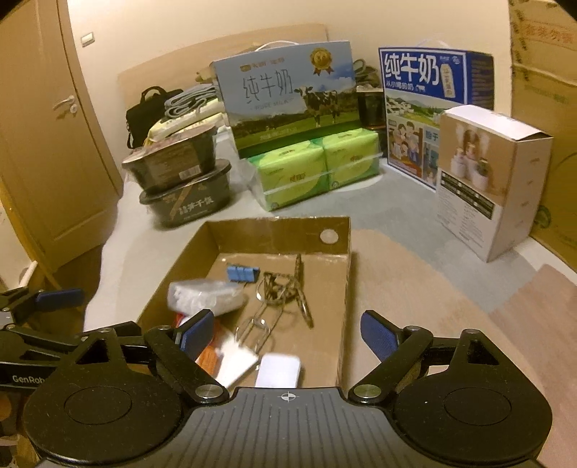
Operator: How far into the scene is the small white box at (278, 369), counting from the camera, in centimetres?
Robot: around 23.8cm
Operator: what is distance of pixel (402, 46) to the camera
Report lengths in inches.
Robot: around 14.0in
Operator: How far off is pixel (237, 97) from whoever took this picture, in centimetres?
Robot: around 41.8cm
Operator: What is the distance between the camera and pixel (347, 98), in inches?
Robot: around 18.9in
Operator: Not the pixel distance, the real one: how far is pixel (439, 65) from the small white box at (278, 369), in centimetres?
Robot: around 48.9cm
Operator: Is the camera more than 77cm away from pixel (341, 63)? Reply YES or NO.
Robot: NO
